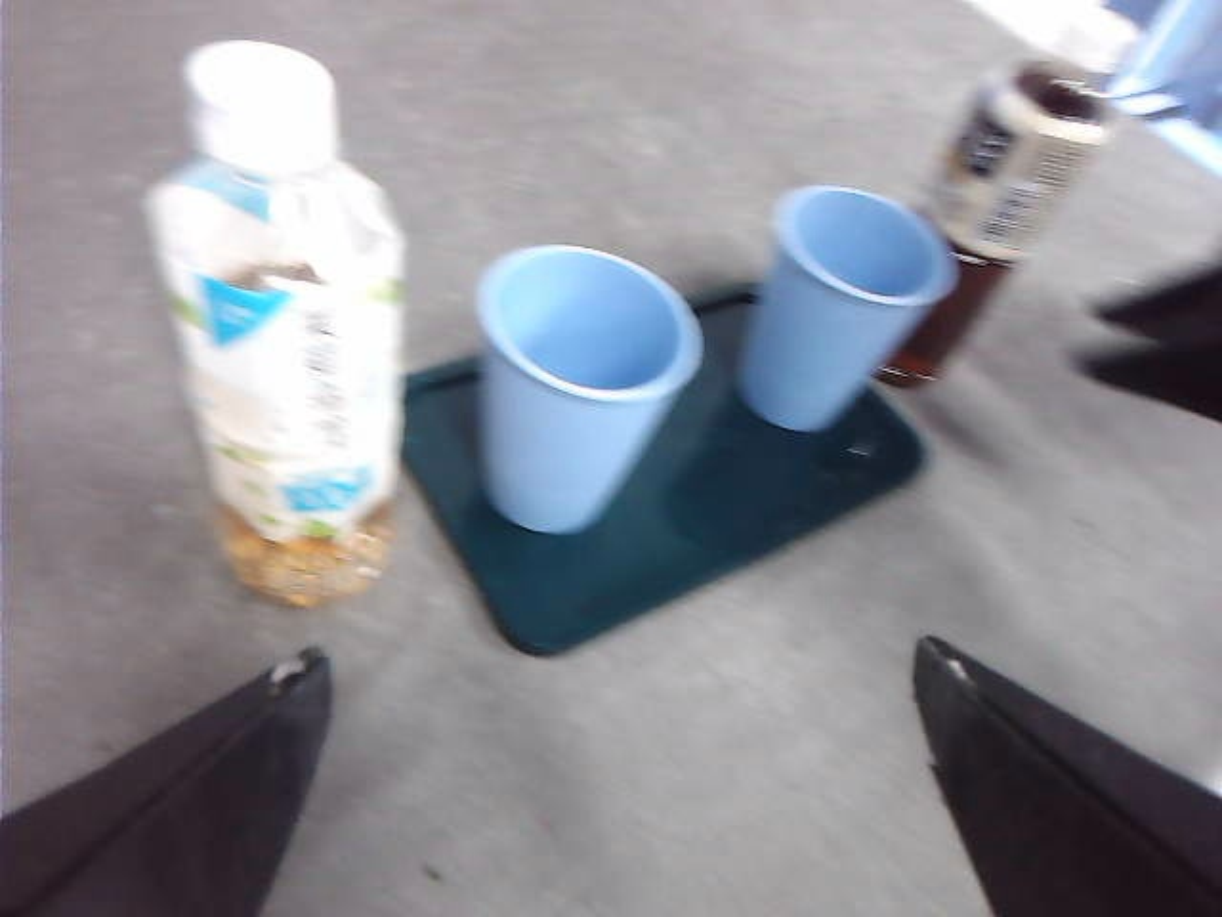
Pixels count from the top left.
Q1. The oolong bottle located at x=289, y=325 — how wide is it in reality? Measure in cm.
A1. Roughly 6.4cm

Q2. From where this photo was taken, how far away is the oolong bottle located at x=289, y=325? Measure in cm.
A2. Roughly 23.2cm

